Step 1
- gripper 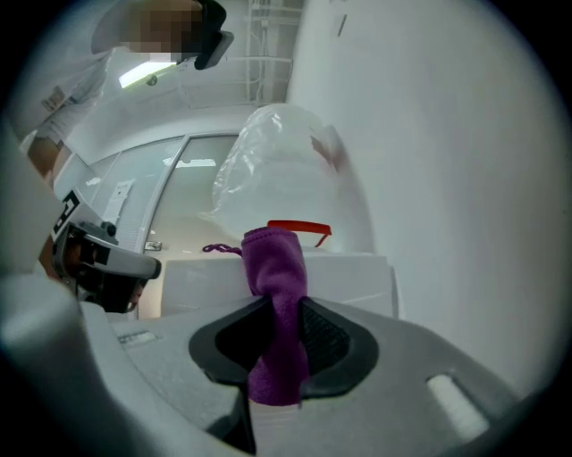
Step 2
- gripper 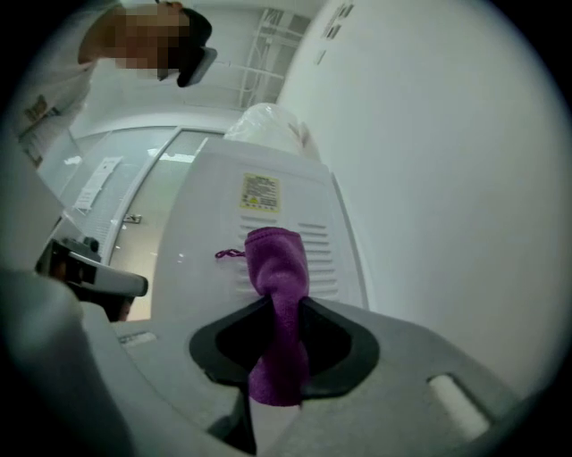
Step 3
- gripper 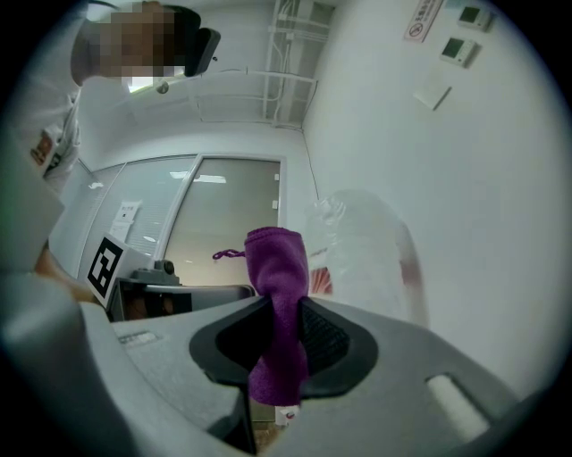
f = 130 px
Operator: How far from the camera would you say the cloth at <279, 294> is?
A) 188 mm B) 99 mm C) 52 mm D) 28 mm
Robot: B) 99 mm
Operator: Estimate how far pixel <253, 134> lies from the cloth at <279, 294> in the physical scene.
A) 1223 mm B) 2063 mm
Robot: B) 2063 mm
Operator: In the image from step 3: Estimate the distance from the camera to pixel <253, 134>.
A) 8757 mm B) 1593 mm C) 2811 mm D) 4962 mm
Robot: B) 1593 mm
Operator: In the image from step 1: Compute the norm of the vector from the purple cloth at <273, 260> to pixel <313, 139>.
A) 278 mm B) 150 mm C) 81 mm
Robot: A) 278 mm
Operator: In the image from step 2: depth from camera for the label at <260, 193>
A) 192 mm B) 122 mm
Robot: A) 192 mm
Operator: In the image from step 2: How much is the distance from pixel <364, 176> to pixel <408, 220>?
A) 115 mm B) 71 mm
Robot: A) 115 mm
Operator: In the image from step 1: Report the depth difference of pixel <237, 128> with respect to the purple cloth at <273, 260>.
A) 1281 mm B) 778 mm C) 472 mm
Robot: A) 1281 mm
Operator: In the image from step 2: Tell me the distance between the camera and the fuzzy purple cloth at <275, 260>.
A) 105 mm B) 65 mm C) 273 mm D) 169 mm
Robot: A) 105 mm
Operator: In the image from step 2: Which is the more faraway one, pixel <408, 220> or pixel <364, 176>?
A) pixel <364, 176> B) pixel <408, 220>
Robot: A) pixel <364, 176>
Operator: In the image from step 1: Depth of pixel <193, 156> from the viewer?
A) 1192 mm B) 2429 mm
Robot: A) 1192 mm
